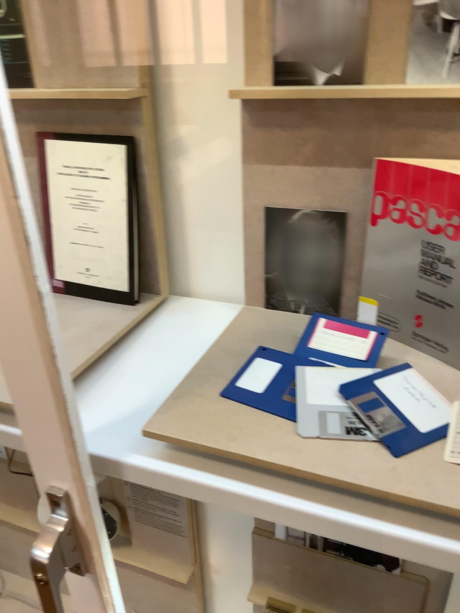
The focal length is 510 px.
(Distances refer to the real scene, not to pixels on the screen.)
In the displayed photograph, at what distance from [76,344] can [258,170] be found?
316 millimetres

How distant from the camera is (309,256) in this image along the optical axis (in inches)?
26.5

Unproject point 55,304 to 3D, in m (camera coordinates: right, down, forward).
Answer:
(-0.25, 0.01, 0.74)

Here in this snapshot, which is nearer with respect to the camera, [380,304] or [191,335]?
[380,304]

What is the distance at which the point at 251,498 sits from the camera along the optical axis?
462 mm

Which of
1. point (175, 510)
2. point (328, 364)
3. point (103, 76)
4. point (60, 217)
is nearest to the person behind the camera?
point (328, 364)

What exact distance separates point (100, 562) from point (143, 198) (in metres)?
0.46

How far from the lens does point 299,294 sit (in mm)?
696

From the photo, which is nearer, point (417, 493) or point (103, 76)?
point (417, 493)

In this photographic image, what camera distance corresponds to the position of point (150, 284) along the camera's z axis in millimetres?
769

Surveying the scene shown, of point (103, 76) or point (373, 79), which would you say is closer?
point (373, 79)

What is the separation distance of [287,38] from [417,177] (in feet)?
0.72

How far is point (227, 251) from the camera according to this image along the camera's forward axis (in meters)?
0.78

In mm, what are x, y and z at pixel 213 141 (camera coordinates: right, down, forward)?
(-22, -217, 700)

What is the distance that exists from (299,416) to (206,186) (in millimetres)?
378

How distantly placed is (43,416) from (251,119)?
0.42 m

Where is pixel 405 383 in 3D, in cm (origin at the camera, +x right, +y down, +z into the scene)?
(18, 9, 52)

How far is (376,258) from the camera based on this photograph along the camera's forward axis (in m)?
0.62

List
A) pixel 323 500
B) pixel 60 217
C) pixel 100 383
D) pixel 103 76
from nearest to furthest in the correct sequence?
1. pixel 323 500
2. pixel 100 383
3. pixel 103 76
4. pixel 60 217

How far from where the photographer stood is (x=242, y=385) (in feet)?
1.79

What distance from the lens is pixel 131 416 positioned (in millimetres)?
570

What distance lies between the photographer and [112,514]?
110 cm

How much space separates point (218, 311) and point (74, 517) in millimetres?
346
